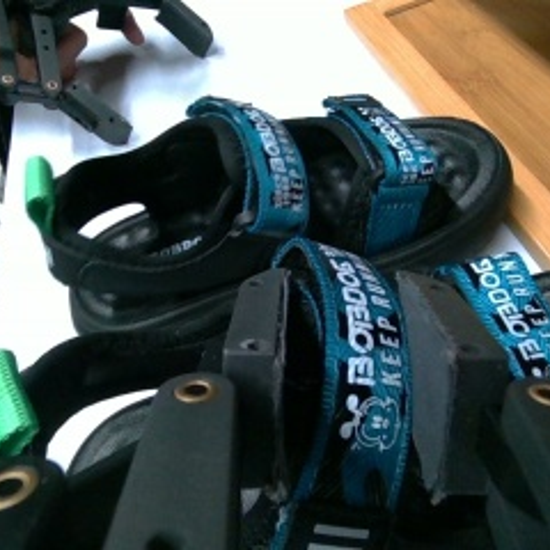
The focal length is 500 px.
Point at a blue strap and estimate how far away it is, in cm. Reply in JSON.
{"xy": [399, 193], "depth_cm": 17.3}
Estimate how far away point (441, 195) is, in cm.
18.8
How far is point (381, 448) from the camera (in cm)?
8.5
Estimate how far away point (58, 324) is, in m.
0.24
